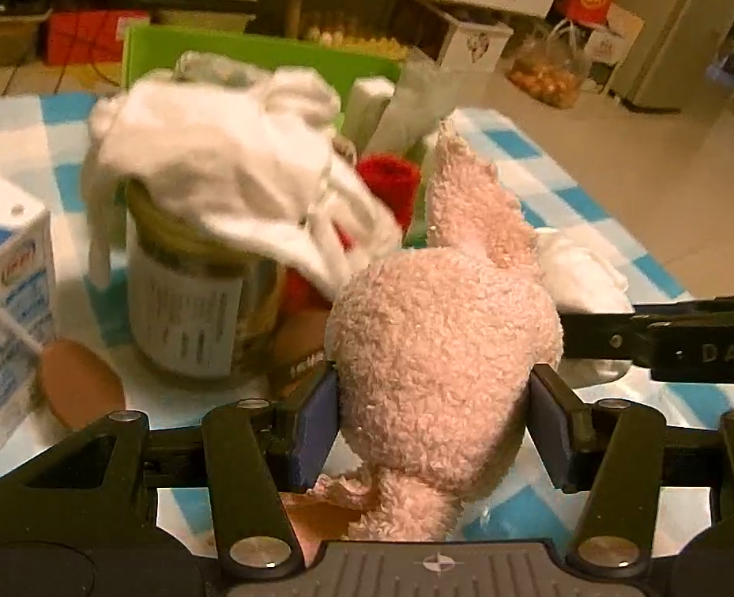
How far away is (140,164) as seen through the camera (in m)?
0.199

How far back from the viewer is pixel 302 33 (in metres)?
1.388

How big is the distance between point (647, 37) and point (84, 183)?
6.854 feet

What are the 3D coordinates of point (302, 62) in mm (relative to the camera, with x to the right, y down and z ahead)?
(-61, -208, 494)

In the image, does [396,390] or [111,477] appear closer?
[111,477]

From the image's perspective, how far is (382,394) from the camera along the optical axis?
0.135 m

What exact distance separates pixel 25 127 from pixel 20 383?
0.828ft

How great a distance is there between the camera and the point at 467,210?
6.62 inches

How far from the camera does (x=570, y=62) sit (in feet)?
5.305

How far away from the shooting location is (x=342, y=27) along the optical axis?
4.777 ft

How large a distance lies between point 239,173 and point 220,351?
0.101m

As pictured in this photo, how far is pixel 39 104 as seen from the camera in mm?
415

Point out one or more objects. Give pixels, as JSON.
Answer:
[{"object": "glass jar", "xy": [195, 292]}]

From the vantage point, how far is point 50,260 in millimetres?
225

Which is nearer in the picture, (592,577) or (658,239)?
(592,577)

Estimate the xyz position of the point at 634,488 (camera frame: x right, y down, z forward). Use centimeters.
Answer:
(3.6, 2.7, 7.3)

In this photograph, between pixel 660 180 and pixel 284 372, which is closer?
pixel 284 372

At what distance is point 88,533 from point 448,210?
13.1 cm
